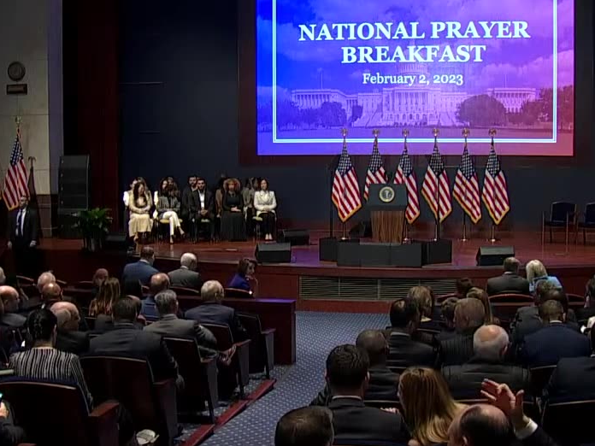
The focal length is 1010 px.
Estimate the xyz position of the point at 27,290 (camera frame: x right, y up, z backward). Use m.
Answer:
(-2.88, -0.73, -10.94)

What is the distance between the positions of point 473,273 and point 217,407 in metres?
5.35

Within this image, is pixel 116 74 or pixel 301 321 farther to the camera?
pixel 116 74

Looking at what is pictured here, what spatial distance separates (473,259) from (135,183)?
5.30 metres

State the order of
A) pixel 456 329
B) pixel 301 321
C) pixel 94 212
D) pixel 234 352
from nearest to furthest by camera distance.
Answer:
pixel 456 329 → pixel 234 352 → pixel 301 321 → pixel 94 212

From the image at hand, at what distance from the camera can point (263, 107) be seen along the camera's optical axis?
17243 mm

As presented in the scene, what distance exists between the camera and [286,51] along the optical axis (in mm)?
17031

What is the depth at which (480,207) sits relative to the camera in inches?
619

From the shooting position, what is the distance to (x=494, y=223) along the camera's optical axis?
1500 centimetres

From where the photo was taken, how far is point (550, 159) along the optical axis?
16571 mm

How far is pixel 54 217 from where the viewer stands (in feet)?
54.9

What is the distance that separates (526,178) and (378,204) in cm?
473

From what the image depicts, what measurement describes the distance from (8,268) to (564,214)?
8067 mm

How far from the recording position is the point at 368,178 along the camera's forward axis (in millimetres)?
14987

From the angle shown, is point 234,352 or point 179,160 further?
point 179,160

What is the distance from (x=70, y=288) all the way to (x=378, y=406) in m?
6.10

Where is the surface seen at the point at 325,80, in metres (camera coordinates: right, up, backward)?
(0.46, 2.37, -16.86)

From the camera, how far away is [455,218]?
55.0 ft

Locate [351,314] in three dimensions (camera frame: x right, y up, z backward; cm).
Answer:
(65, -110, -1208)

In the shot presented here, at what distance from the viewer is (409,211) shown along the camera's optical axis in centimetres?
1432

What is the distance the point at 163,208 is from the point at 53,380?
10.8 m

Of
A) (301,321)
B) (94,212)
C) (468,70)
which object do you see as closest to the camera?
(301,321)

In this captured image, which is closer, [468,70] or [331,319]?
[331,319]
